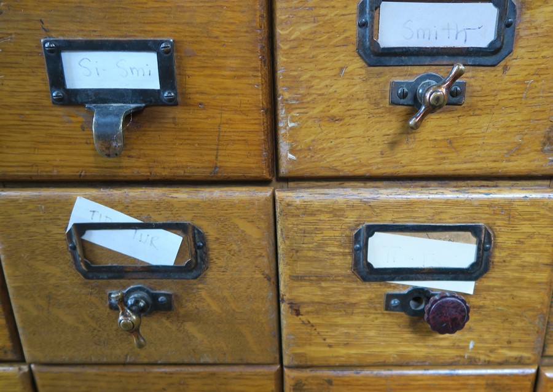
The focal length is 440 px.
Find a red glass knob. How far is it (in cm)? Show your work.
Pixel: (447, 313)
Edges: (424, 317), (470, 308)
Apparent size = √((470 − 424)² + (317 − 308)²) = 47 px
Physical size ≈ 2.8 cm
Distance = focal length × physical size / apparent size = 440 × 2.8 / 47 = 26.2 cm
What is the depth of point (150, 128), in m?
0.247
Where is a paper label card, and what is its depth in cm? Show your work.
Pixel: (125, 238)
Edges: (72, 211), (176, 255)
Apparent size = √((176 − 72)² + (255 − 211)²) = 113 px
Physical size ≈ 6.9 cm
Distance = focal length × physical size / apparent size = 440 × 6.9 / 113 = 26.9 cm
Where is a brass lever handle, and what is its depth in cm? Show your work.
Pixel: (434, 95)
Edges: (409, 126), (461, 64)
Apparent size = √((461 − 409)² + (126 − 64)²) = 81 px
Physical size ≈ 4.1 cm
Distance = focal length × physical size / apparent size = 440 × 4.1 / 81 = 22.3 cm
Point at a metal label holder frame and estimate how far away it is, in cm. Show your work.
Pixel: (139, 270)
Edges: (69, 251), (206, 255)
Apparent size = √((206 − 69)² + (255 − 251)²) = 137 px
Physical size ≈ 8.4 cm
Distance = focal length × physical size / apparent size = 440 × 8.4 / 137 = 27.0 cm
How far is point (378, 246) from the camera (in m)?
0.263
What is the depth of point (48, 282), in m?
0.277
